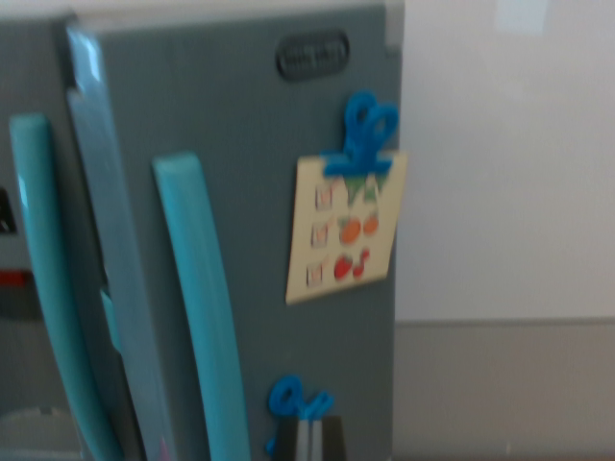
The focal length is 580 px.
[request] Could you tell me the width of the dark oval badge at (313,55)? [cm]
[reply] 2.1 centimeters
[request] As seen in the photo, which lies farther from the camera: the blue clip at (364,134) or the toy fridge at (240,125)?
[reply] The blue clip
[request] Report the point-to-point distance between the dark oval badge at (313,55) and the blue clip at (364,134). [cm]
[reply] 4.8 centimeters
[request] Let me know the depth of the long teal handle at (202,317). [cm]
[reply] 24.6 centimeters
